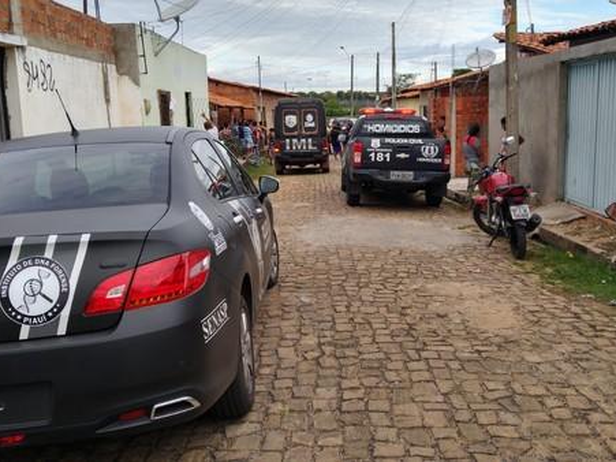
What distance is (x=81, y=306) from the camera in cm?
273

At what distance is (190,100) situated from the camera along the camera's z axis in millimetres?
20188

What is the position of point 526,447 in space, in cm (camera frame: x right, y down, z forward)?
(109, 108, 336)

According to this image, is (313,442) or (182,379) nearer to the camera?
(182,379)

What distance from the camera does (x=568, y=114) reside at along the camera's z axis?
10010 mm

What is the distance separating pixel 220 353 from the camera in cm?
312

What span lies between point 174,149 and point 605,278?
490 cm

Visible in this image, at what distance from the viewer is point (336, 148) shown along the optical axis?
28.0 m

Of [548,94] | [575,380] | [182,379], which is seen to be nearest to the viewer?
[182,379]

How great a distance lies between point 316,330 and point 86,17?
29.5ft

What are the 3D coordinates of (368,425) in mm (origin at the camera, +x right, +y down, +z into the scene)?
(322, 1040, 3642)

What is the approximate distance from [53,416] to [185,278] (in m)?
0.74

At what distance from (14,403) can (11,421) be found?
0.07 m

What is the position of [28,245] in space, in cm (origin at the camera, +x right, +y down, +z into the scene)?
(-113, 6, 279)

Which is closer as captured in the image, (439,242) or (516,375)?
(516,375)

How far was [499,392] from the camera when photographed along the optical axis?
4046 mm

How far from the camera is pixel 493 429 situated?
357 centimetres

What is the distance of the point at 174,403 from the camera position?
2878 mm

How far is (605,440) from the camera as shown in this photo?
342cm

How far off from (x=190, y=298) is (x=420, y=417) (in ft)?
5.13

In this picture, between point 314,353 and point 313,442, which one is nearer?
point 313,442

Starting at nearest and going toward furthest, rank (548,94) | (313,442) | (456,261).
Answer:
1. (313,442)
2. (456,261)
3. (548,94)

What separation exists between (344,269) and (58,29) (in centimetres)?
639
